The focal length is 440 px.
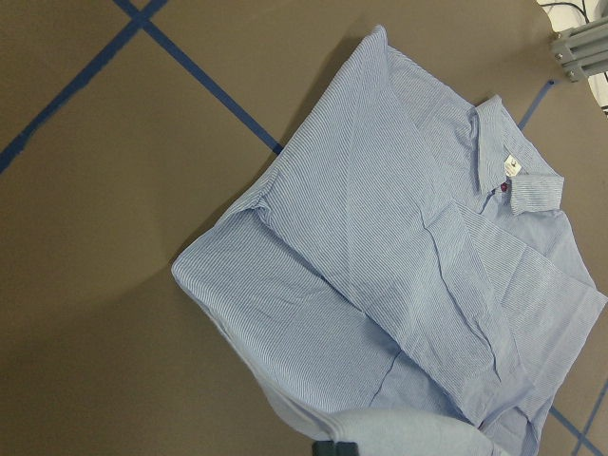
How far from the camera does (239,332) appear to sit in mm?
419

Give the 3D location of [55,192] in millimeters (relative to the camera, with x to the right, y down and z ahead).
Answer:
(-199, -31, 352)

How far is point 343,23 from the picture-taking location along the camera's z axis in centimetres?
46.2

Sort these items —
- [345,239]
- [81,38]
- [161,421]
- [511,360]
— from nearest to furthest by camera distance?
[81,38]
[161,421]
[345,239]
[511,360]

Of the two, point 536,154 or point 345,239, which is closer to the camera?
point 345,239

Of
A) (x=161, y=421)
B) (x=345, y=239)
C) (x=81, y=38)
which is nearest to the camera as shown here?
(x=81, y=38)

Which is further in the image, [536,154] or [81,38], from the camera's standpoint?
[536,154]

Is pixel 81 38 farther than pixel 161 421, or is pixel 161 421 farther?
pixel 161 421

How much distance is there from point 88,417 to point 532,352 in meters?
0.542

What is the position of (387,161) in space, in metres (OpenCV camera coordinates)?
(0.091, -0.076, 0.488)

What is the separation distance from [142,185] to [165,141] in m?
0.044

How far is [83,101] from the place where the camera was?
359 millimetres

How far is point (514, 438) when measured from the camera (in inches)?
23.17

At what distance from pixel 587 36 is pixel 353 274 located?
42.8cm

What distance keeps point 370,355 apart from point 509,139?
33.2 cm

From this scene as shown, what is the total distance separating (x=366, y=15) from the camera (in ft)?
1.556

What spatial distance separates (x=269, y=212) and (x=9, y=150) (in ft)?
0.710

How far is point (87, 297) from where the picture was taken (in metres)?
0.364

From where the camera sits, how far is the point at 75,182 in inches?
14.09

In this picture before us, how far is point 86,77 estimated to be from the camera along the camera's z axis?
36.0 cm

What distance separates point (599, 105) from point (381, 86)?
39.7 centimetres

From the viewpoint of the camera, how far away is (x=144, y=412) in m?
0.387

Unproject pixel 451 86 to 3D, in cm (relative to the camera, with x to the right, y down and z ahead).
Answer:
(17.6, -17.2, 52.9)
